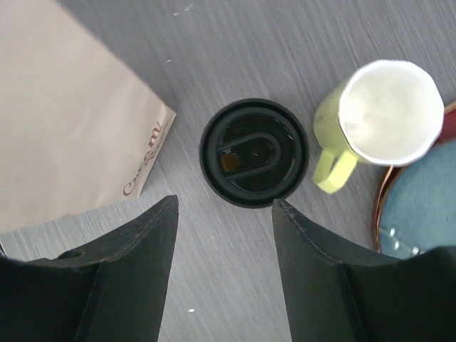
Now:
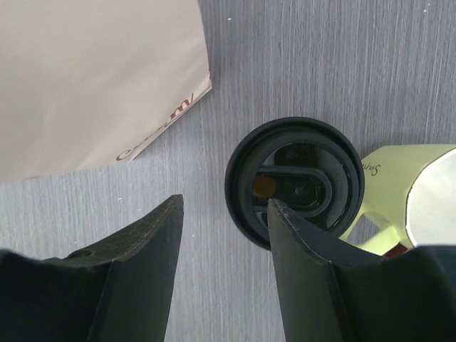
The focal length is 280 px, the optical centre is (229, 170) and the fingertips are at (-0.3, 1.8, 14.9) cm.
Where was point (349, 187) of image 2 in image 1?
[290, 135]
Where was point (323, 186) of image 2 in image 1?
[270, 141]
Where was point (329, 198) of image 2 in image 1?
[278, 148]
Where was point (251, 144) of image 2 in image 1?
[207, 137]
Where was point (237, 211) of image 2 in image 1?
[218, 188]
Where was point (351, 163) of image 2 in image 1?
[284, 118]
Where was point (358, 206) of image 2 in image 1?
[305, 147]
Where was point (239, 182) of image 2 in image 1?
[209, 166]
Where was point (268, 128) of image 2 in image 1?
[215, 120]
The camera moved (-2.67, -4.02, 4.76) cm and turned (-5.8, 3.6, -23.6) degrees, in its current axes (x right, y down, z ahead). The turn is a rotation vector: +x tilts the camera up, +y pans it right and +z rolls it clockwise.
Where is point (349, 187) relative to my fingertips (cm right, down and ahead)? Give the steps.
Same point in image 1: (290, 135)
Lens distortion: small
With the camera's turn undone = (290, 135) rotated by (5.8, -3.6, 23.6) degrees = (288, 131)
Shift in x = 288 - 349 = -61 px
Pixels from centre = 288 - 229 = 59 px
Depth = (focal length · move right - pixels from centre · move ahead) / shift = (280 · (-2.67) - 59 · 4.76) / (-61) = (-747.6 - 280.84) / (-61) = -1028.44 / (-61) = 16.9 cm
Right of the camera = (x - centre x) · depth / focal length = (349 - 229) · 16.9 / 280 = 7.2 cm
Down from the camera = (y - centre y) · depth / focal length = (187 - 170) · 16.9 / 280 = 1.0 cm
Offset = (right, down, depth) - fingertips = (7.2, 1.0, 16.9) - (-0.3, 1.8, 14.9) = (7.5, -0.8, 2.0) cm
Between the fingers? no
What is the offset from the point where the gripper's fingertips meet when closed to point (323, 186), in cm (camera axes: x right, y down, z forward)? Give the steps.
Same point in image 1: (270, 141)
Lens distortion: small
With the camera's turn undone = (270, 141) rotated by (5.8, -3.6, 23.6) degrees = (267, 129)
Shift in y = 129 - 186 = -57 px
Pixels from centre = 129 - 170 = -41 px
Depth = (focal length · move down - pixels from centre · move ahead) / shift = (280 · (-4.02) - (-41) · 4.76) / (-57) = (-1125.6 - (-195.16)) / (-57) = -930.44 / (-57) = 16.3 cm
Right of the camera = (x - centre x) · depth / focal length = (323 - 229) · 16.3 / 280 = 5.5 cm
Down from the camera = (y - centre y) · depth / focal length = (186 - 170) · 16.3 / 280 = 0.9 cm
Offset = (right, down, depth) - fingertips = (5.5, 0.9, 16.3) - (-0.3, 1.8, 14.9) = (5.8, -0.9, 1.4) cm
Between the fingers? no
